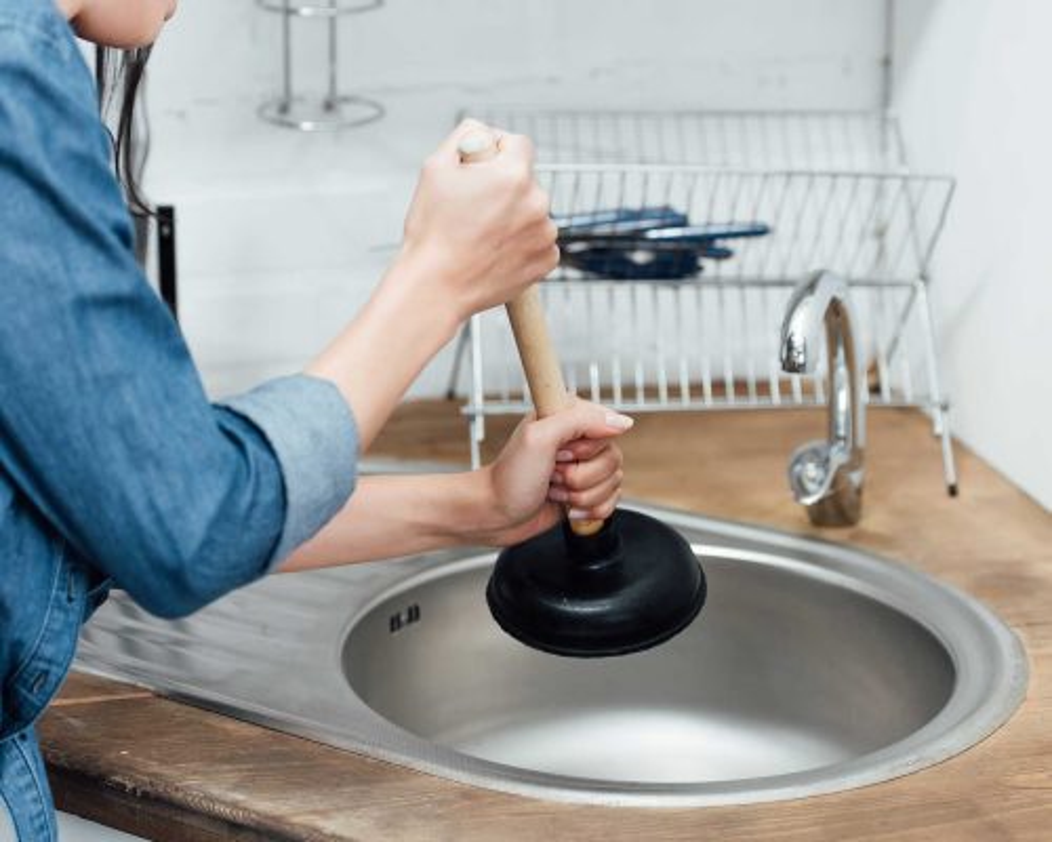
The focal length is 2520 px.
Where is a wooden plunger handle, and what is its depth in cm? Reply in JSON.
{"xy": [531, 329], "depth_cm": 150.7}
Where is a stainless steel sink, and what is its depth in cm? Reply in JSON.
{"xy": [602, 727], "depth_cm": 195.1}
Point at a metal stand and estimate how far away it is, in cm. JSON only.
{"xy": [745, 289], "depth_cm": 226.4}
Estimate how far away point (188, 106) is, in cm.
212.3
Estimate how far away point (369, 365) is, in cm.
131.1
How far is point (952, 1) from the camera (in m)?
2.12
